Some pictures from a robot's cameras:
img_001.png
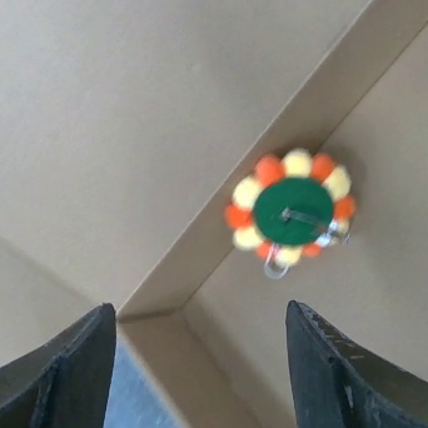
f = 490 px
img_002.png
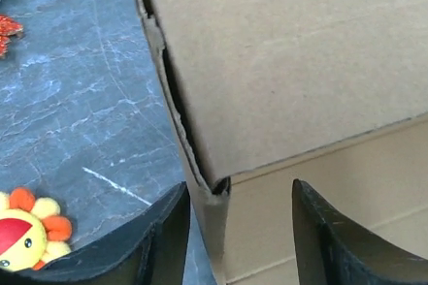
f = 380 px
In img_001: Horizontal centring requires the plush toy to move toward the left.
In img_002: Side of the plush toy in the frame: left.
